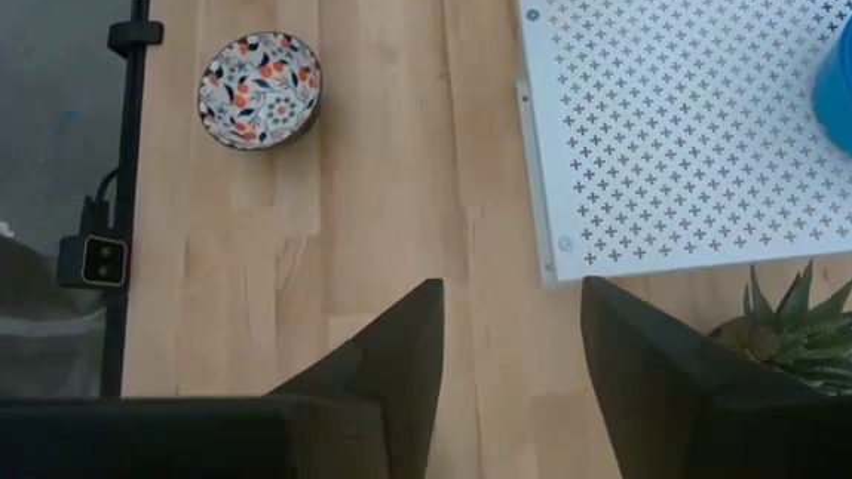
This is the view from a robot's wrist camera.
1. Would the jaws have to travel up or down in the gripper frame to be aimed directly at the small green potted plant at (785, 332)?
Shift down.
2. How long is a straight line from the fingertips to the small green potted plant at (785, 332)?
0.319 metres from the fingertips.
